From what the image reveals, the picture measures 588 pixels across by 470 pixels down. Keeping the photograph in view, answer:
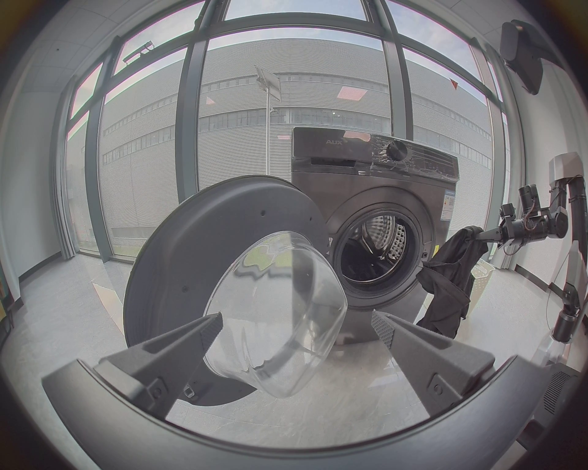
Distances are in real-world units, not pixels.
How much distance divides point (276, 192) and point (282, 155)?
885mm

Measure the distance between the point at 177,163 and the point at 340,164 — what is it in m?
1.046

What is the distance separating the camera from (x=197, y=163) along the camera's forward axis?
3.243 ft

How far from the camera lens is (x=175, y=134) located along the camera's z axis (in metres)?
0.788

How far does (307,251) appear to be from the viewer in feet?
0.918

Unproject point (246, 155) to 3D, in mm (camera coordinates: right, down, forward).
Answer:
(-314, -535, 982)

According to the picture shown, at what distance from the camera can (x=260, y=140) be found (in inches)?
37.75

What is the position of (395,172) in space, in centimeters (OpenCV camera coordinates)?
(29.3, -18.0, 39.1)

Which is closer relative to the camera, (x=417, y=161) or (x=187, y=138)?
(x=417, y=161)

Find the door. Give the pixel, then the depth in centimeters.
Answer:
(202, 245), 14.9 centimeters

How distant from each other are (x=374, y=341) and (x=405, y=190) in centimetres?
68.7

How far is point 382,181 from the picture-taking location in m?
0.404

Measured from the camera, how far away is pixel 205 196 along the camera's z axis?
0.154 meters

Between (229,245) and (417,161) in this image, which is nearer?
(229,245)

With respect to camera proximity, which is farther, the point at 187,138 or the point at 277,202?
the point at 187,138

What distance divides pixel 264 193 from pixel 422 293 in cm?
74.4

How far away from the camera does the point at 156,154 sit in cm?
86.3

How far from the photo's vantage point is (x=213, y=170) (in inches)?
39.65
